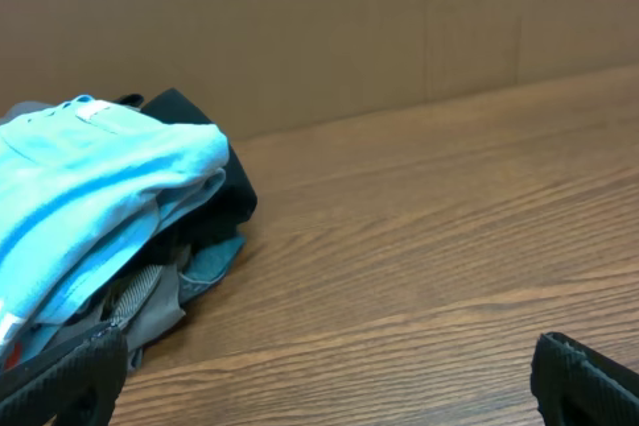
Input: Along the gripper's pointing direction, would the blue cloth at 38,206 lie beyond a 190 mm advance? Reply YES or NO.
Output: NO
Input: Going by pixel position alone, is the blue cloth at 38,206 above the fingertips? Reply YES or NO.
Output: YES
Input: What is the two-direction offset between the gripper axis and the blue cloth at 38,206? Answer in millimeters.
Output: Left: 172 mm / down: 43 mm
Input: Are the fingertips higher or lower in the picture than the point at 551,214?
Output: Lower
